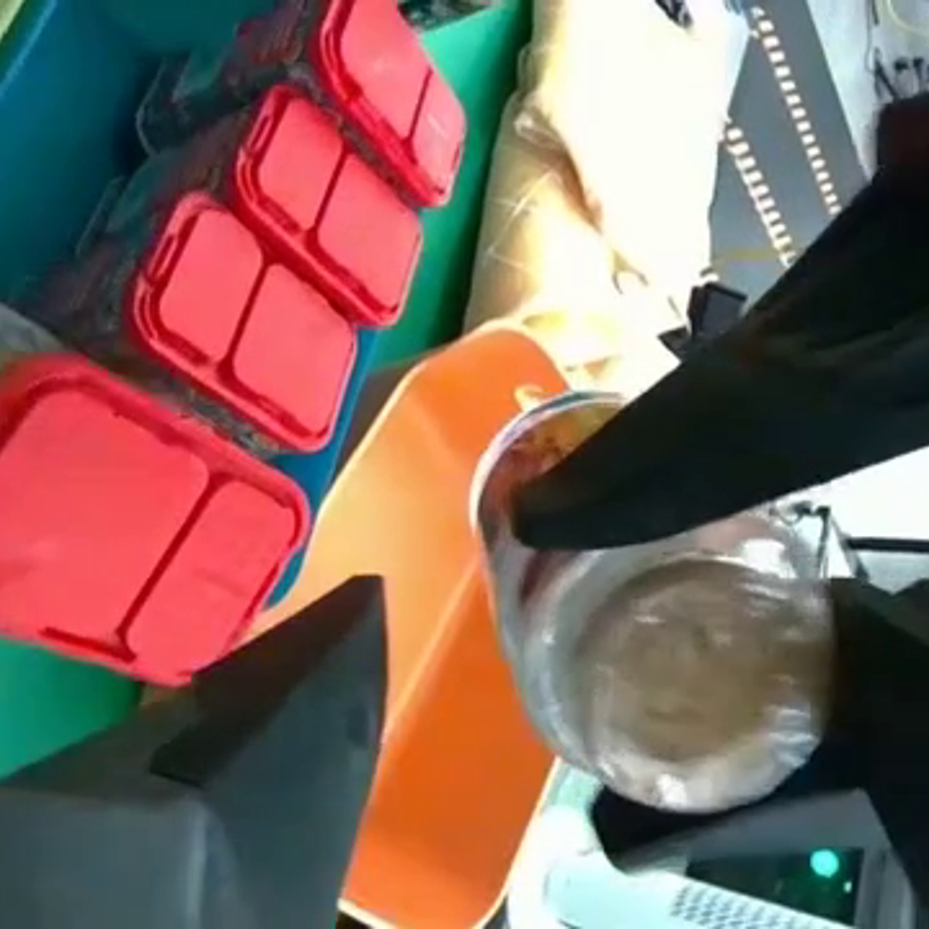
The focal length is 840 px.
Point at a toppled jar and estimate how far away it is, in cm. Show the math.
Pixel: (661, 633)
Endpoints: (548, 741), (702, 528)
Size in pixels = sqrt((702 - 548)^2 + (741 - 528)^2) = 263 px
True size ≈ 3.2 cm
Depth = focal length * true size / size in pixels = 840 * 3.2 / 263 = 10.2 cm
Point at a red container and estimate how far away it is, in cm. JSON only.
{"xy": [341, 47], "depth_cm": 23.3}
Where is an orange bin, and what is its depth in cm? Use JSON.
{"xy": [465, 757], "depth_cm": 35.8}
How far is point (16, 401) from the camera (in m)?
0.135
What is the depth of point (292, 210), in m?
0.227
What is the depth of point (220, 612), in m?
0.168
